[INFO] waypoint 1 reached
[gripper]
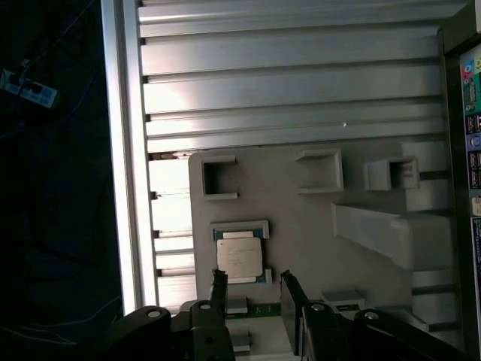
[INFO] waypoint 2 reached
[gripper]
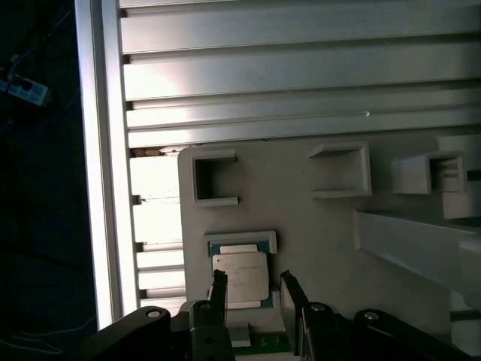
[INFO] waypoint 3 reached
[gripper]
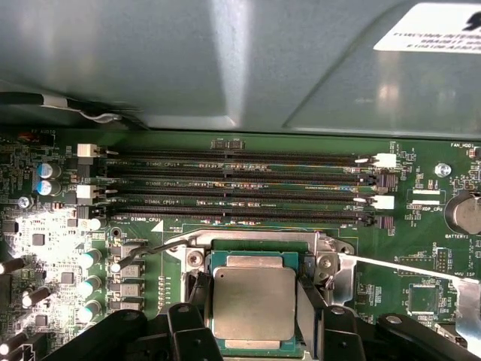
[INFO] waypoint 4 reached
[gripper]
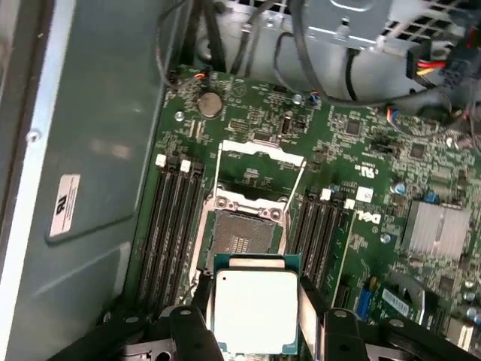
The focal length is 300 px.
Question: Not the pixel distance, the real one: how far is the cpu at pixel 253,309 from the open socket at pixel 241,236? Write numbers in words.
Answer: Eleven centimetres.

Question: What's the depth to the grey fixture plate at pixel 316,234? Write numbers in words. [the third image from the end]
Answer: Twenty-five centimetres.

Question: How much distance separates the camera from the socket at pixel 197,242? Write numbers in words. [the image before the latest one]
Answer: Sixteen centimetres.

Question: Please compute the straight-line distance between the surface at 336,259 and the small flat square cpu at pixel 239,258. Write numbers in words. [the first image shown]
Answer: Ten centimetres.

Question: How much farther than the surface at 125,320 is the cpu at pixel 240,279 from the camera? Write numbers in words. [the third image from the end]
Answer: Thirteen centimetres.

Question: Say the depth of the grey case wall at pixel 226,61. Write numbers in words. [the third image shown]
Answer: Eight centimetres.

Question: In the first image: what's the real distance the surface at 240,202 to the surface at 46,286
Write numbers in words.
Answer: One hundred eighteen centimetres.

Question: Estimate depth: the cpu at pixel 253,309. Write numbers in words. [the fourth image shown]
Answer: Fifteen centimetres.

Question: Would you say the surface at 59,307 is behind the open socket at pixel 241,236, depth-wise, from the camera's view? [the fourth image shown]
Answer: No.

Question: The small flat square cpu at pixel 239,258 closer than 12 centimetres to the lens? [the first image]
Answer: No.

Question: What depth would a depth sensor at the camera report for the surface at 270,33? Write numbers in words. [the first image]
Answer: Thirty-one centimetres.

